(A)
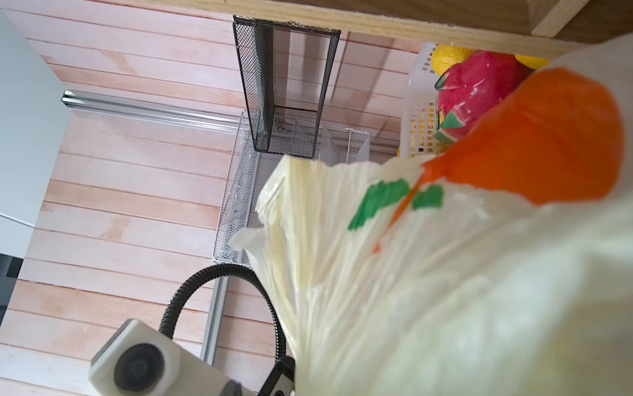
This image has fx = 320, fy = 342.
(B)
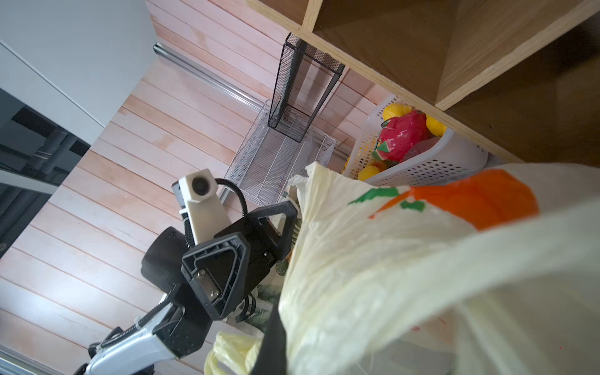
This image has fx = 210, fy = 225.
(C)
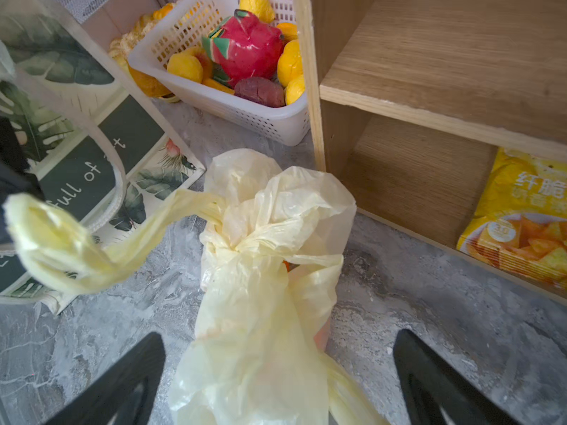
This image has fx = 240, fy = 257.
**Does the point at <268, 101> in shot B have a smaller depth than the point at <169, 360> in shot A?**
No

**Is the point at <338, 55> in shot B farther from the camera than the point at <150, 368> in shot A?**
Yes

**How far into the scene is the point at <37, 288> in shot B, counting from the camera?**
~64.8 cm

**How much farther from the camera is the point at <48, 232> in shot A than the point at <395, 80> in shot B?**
53.1 cm

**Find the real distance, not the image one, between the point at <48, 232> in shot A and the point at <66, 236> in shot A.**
~4.8 cm

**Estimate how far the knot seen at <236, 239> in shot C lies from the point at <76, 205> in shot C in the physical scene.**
~25.6 cm

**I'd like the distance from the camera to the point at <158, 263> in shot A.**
~74.7 cm

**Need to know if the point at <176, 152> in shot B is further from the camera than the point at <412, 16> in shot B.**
Yes

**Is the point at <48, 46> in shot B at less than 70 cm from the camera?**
No

